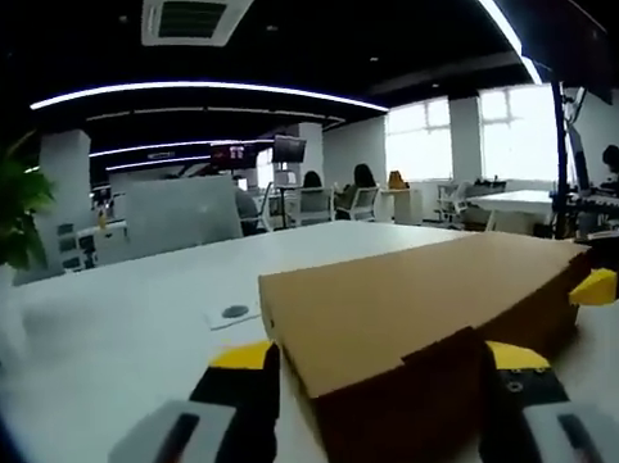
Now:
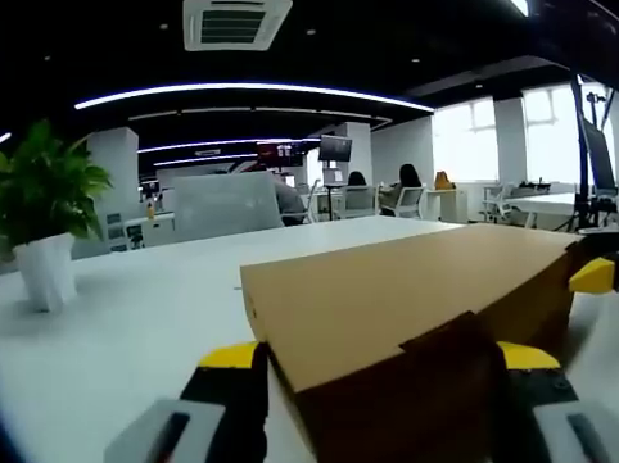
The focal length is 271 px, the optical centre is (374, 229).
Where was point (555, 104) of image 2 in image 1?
[512, 104]
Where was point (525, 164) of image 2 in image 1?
[480, 163]
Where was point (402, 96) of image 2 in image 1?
[357, 96]
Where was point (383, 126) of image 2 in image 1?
[335, 126]
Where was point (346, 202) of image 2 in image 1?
[300, 204]
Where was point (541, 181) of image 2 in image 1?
[496, 179]
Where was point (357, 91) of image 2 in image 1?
[313, 91]
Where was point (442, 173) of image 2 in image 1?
[396, 173]
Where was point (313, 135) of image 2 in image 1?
[265, 135]
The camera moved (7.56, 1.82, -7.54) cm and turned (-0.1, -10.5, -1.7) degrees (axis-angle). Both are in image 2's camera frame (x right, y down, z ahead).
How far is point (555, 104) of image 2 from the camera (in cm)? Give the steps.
In image 1: (512, 104)
Lens distortion: too large to triangulate
Depth by eye ≈ 364.6 cm
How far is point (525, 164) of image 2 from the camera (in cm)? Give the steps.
In image 1: (480, 163)
Lens distortion: too large to triangulate
Depth by eye ≈ 431.0 cm
